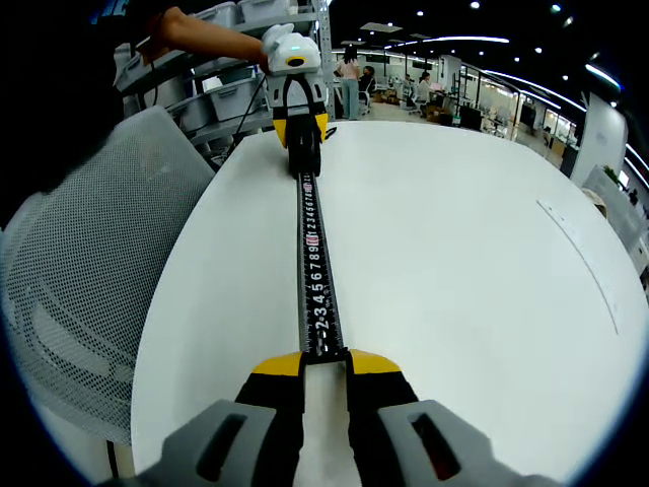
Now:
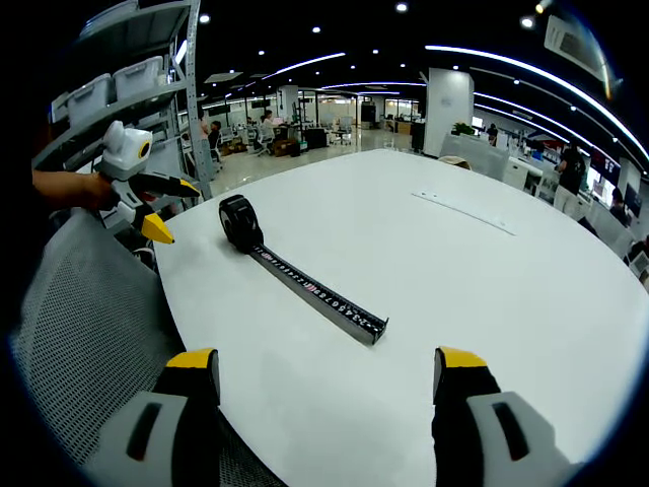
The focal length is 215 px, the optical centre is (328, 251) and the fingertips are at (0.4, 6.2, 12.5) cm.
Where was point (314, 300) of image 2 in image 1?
[302, 256]
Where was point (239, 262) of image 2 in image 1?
[281, 186]
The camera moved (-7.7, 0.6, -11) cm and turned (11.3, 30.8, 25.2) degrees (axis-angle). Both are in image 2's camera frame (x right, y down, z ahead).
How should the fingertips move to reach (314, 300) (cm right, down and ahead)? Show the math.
In image 1: (302, 256)
Lens distortion: small
Corrected for the turn = (302, 256) rotated by (-11.3, -30.8, -25.2) degrees = (181, 350)
Disparity in x = 181 - 314 = -133 px
Pixels from centre = 181 - 328 = -147 px
Depth = (focal length * move right - pixels from centre * move ahead) / disparity = (215 * (-7.7) - (-147) * (-11)) / (-133) = (-1655.5 - 1617) / (-133) = -3272.5 / (-133) = 24.6 cm
Right of the camera ~ -1.6 cm
Down from the camera ~ 5.9 cm
Offset = (right, down, depth) - fingertips = (-1.6, 5.9, 24.6) - (0.4, 6.2, 12.5) = (-2.0, -0.3, 12.1) cm
Between the fingers? no
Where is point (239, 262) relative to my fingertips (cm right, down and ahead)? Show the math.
In image 1: (281, 186)
Lens distortion: small
Corrected for the turn = (281, 186) rotated by (-11.3, -30.8, -25.2) degrees = (110, 280)
Disparity in x = 110 - 239 = -129 px
Pixels from centre = 110 - 328 = -218 px
Depth = (focal length * move right - pixels from centre * move ahead) / disparity = (215 * (-7.7) - (-218) * (-11)) / (-129) = (-1655.5 - 2398) / (-129) = -4053.5 / (-129) = 31.4 cm
Right of the camera ~ -13.8 cm
Down from the camera ~ 1.8 cm
Offset = (right, down, depth) - fingertips = (-13.8, 1.8, 31.4) - (0.4, 6.2, 12.5) = (-14.2, -4.4, 18.9) cm
Between the fingers? no
